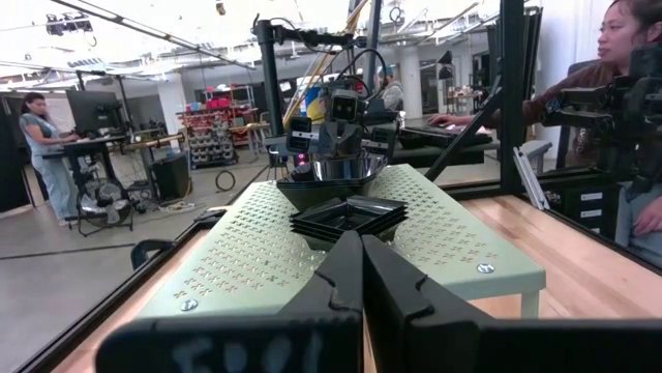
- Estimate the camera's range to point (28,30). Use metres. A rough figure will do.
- 3.9 m
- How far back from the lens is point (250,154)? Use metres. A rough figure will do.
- 4.5 m
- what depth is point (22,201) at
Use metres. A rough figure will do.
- 3.7 m
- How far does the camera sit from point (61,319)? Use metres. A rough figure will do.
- 1.7 m
